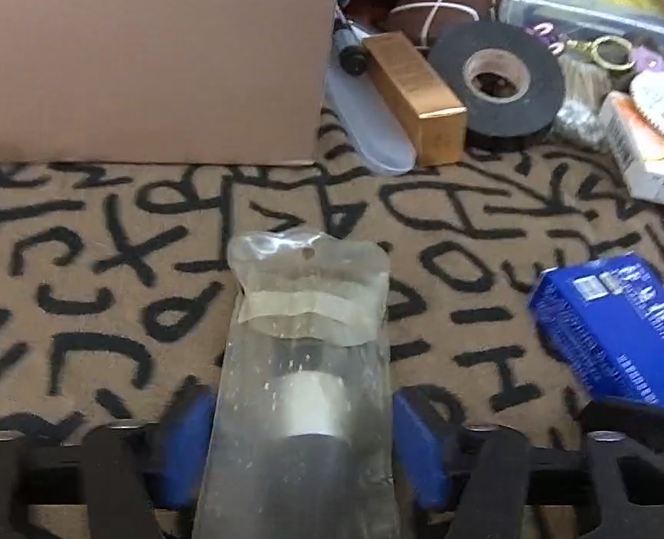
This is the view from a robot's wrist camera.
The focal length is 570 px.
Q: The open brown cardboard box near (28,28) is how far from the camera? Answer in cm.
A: 17.5
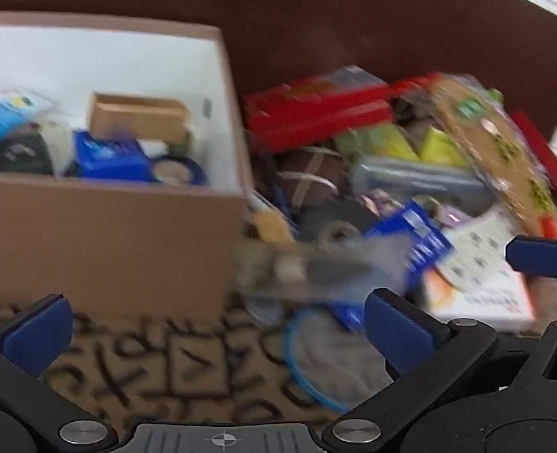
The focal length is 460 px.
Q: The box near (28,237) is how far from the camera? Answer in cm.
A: 23.7
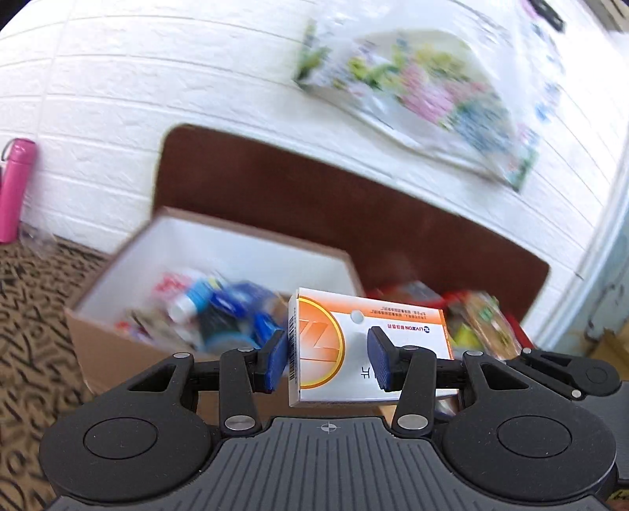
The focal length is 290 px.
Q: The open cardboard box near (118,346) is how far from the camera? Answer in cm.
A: 18.5
